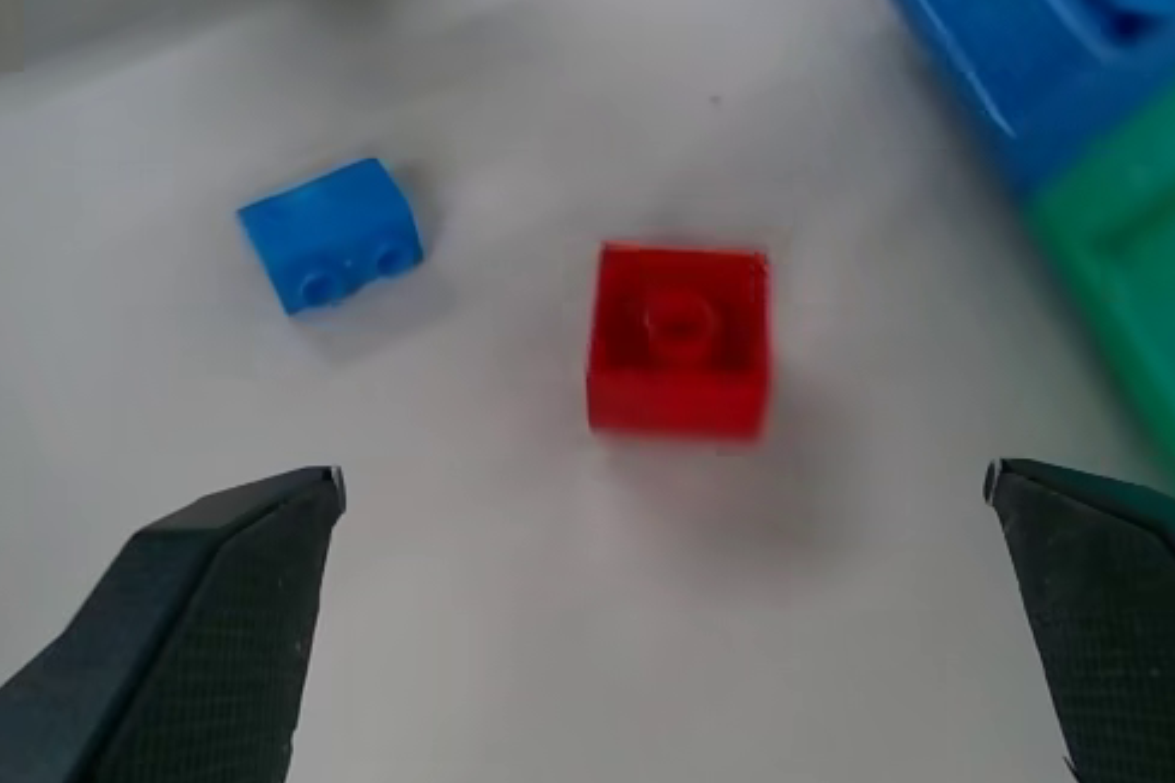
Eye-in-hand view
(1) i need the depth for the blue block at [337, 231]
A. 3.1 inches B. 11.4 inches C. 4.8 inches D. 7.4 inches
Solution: D.
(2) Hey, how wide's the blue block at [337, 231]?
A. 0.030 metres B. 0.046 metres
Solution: A.
